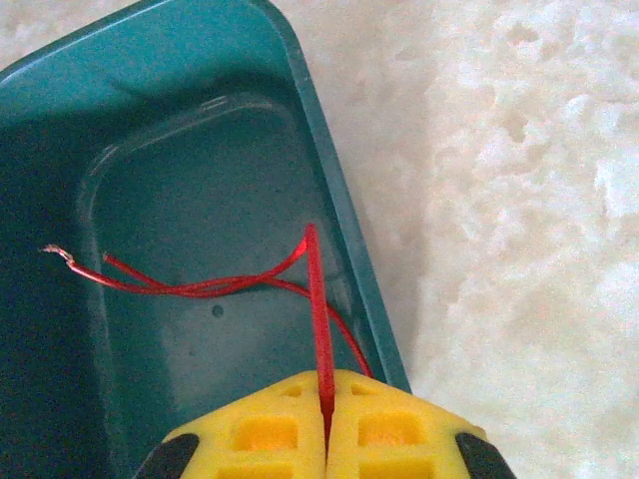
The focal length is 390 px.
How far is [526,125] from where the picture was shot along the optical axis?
0.180 metres

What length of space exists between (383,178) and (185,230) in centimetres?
10.5

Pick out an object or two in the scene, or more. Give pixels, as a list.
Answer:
- red cable (201, 287)
- teal bin (321, 170)

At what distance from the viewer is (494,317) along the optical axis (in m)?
0.168

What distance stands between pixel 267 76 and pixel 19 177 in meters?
0.131

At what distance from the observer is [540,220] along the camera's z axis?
0.562 ft

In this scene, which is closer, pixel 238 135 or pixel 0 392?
pixel 0 392

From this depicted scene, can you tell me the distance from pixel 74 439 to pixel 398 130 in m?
0.203

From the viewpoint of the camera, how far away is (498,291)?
6.69 inches

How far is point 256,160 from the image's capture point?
203 mm

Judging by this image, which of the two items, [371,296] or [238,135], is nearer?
[371,296]

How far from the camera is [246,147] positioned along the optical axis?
205 mm

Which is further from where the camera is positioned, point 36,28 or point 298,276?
point 36,28

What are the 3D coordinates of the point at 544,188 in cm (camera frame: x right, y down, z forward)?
(10.0, -2.5, 17.3)

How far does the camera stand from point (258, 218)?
0.647 ft

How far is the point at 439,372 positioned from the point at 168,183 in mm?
166

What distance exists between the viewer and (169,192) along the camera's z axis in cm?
21.1

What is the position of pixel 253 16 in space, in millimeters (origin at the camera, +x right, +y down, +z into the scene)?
(-27, -91, 155)
